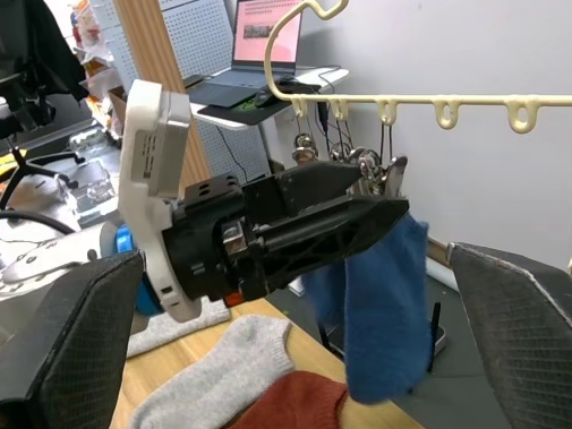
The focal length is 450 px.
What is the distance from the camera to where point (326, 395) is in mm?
365

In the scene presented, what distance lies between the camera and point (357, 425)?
34.5cm

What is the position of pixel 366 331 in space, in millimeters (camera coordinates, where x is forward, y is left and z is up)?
(272, -49, -71)

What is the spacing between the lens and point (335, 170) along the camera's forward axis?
225mm

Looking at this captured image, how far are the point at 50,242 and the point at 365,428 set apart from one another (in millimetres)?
265

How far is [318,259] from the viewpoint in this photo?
0.20 metres

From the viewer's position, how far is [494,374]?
0.09 metres

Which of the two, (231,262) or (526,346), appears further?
(231,262)

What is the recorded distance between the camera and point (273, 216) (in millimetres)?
217

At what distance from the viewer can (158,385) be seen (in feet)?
1.37

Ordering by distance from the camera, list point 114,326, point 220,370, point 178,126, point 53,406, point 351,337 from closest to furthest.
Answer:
point 53,406 → point 114,326 → point 178,126 → point 351,337 → point 220,370

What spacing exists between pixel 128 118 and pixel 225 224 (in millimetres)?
62

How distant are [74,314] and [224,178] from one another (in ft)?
0.53

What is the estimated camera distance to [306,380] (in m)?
0.38

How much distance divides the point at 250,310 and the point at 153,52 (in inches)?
11.35

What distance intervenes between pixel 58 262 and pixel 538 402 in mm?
201

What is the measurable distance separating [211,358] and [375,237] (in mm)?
282

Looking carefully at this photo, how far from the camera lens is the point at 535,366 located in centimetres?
7.8

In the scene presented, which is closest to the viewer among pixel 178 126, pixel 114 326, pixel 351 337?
pixel 114 326

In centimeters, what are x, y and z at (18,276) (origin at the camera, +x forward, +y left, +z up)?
(20.6, 13.0, -3.0)

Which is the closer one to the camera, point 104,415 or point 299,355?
point 104,415

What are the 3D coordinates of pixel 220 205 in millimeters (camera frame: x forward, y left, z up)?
(202, 30, 4)
